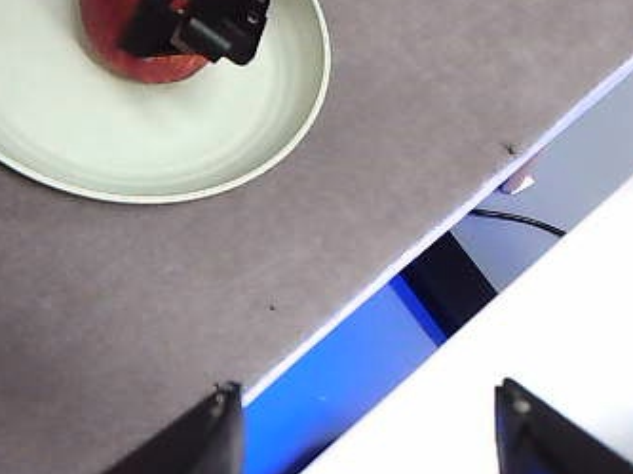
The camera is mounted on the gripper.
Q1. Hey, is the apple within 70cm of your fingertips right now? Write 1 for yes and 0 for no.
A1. 1

